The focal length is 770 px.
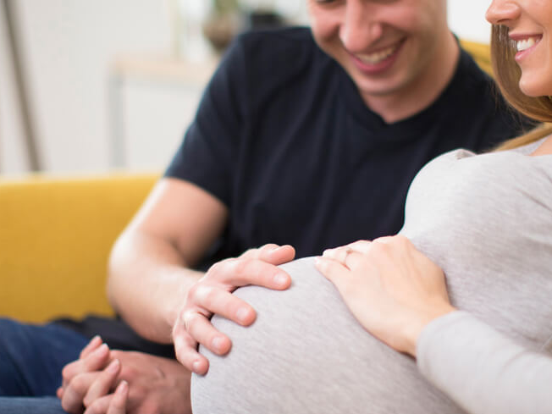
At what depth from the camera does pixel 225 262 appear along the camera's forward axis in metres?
0.94

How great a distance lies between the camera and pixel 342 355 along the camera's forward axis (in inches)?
30.7

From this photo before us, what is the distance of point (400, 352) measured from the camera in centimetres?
76

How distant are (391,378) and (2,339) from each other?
0.72m

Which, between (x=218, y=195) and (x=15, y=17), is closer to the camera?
(x=218, y=195)

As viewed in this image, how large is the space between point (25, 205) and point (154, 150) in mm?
1391

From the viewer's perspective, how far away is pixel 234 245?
1.42 m

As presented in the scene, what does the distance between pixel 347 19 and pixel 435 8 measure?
0.15m

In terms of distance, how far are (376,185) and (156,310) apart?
1.28 feet

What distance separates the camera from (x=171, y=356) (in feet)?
3.94

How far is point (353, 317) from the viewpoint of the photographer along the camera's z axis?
80cm

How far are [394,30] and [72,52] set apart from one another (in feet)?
8.24

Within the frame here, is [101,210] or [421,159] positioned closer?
[421,159]

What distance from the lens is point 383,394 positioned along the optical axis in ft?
2.47

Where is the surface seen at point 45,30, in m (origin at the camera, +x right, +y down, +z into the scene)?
(-1.00, -0.77, 3.45)

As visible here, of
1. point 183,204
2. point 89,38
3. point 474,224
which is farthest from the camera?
point 89,38

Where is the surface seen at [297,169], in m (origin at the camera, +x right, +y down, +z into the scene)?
(0.04, -0.06, 1.29)

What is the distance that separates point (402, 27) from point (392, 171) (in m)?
0.23

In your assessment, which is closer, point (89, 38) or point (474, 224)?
point (474, 224)

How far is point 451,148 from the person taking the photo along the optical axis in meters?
1.21

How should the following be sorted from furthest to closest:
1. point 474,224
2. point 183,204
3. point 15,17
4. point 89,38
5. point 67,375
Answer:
1. point 89,38
2. point 15,17
3. point 183,204
4. point 67,375
5. point 474,224

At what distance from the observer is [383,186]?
1217 mm

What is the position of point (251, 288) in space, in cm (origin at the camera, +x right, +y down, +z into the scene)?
(-3, 9, 88)
